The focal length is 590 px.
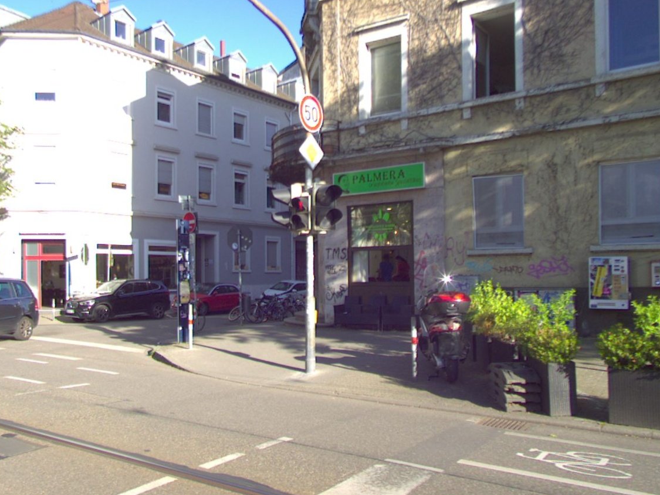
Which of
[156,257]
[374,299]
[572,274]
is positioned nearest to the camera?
[572,274]

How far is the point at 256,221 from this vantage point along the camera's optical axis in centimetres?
3399

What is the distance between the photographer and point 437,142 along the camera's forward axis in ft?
46.6

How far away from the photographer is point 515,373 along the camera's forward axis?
23.8 ft

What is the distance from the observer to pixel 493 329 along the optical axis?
8.81 metres

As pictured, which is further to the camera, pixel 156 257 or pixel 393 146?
pixel 156 257

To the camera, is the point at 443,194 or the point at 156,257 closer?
the point at 443,194

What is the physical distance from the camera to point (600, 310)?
41.7 ft

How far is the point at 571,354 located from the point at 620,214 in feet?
22.6

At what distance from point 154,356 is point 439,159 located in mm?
7981

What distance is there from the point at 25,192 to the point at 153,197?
5.95 meters

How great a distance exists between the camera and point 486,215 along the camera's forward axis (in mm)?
14042

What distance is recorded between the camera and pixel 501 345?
8394mm

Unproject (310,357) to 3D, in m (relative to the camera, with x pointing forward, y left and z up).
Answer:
(9.53, 0.34, -1.75)

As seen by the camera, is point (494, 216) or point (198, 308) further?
point (198, 308)

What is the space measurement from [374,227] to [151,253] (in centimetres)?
1612

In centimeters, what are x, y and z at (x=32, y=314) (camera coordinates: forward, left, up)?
(1474, 793, -174)

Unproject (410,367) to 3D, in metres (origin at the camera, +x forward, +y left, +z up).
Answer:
(9.49, -1.27, -1.86)

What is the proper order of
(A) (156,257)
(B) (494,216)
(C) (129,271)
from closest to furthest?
(B) (494,216) → (C) (129,271) → (A) (156,257)

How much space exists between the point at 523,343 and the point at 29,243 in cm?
2300

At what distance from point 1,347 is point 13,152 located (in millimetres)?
14413

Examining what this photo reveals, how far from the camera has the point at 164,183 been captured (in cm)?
2895

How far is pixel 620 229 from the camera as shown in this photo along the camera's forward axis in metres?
12.7
